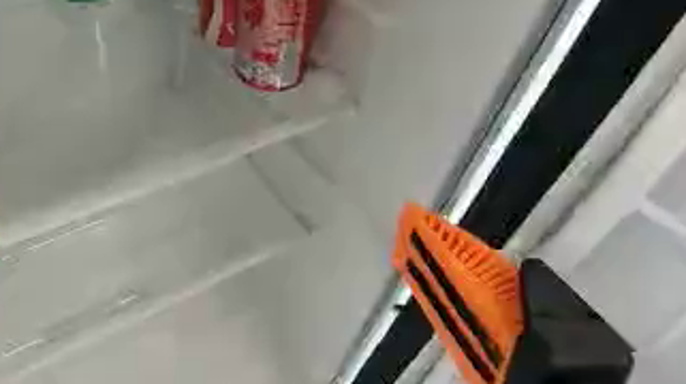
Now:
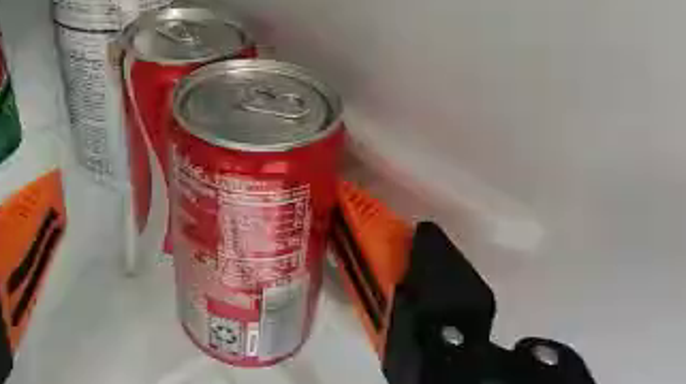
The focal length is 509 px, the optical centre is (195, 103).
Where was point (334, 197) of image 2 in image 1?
[315, 7]
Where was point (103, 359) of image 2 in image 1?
[163, 134]
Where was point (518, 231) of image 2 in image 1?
[387, 19]
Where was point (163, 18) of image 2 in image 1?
out of view
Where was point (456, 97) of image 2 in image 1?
out of view
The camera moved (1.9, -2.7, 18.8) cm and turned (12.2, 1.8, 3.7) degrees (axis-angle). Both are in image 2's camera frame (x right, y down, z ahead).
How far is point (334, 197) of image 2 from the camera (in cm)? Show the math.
Same point in image 1: (315, 7)
Lens distortion: small
With the camera's turn undone = (315, 7) rotated by (-12.2, -1.8, -3.7) degrees = (293, 110)
Parallax in y = 110 - 197 = -87 px
Pixels from centre = 110 - 103 = 7 px
Depth = (focal length * move down - pixels from centre * move ahead) / parallax = (509 * (-2.7) - 7 * 18.8) / (-87) = (-1374.3 - 131.6) / (-87) = -1505.9 / (-87) = 17.3 cm
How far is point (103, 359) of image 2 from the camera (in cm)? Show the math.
Same point in image 1: (163, 134)
Lens distortion: small
With the camera's turn undone = (163, 134) rotated by (-12.2, -1.8, -3.7) degrees = (151, 249)
Parallax in y = 249 - 359 = -110 px
Pixels from centre = 249 - 103 = 146 px
Depth = (focal length * move down - pixels from centre * move ahead) / parallax = (509 * (-2.7) - 146 * 18.8) / (-110) = (-1374.3 - 2744.8) / (-110) = -4119.1 / (-110) = 37.4 cm
